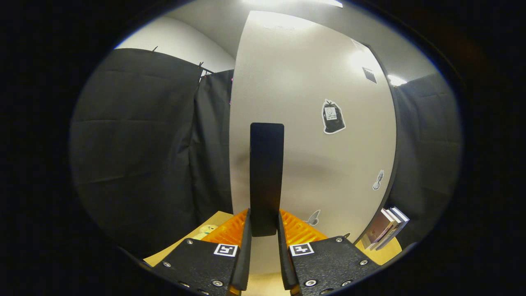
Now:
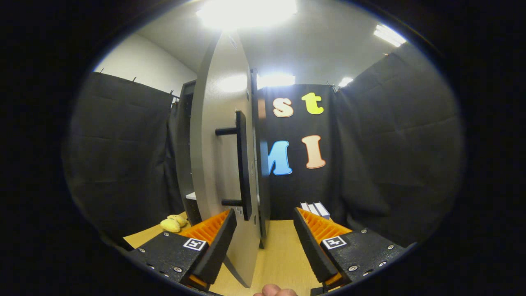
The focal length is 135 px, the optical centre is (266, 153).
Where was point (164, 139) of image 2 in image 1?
[191, 118]
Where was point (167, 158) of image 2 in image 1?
[193, 138]
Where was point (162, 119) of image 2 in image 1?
[189, 97]
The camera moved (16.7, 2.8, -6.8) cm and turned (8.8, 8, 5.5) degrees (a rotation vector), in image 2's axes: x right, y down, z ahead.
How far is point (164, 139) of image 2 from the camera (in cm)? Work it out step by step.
In image 1: (191, 118)
Lens distortion: too large to triangulate
Depth by eye ≈ 106.4 cm
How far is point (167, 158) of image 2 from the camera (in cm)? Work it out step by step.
In image 1: (193, 138)
Lens distortion: too large to triangulate
Depth by eye ≈ 103.8 cm
